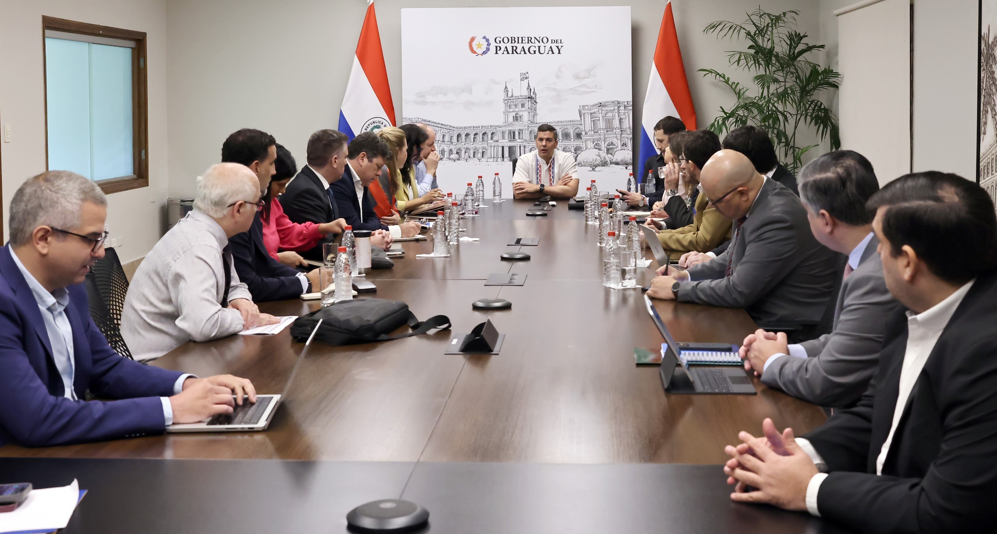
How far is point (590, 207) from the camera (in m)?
6.020
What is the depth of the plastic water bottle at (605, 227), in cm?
485.5
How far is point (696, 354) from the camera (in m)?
2.447
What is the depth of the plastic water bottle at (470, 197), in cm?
650.0
